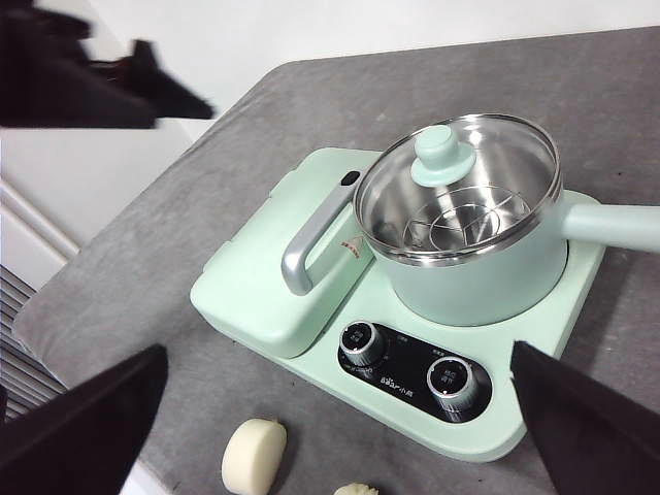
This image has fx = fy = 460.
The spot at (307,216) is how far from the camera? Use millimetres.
It's roughly 497 mm from the lens.
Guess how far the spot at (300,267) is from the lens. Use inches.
Estimated at 16.2 in.
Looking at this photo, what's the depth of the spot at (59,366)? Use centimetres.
Estimated at 65.1 cm.
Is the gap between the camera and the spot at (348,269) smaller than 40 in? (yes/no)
Yes
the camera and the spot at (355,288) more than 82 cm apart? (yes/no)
No
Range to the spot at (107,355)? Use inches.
24.6 in from the camera.
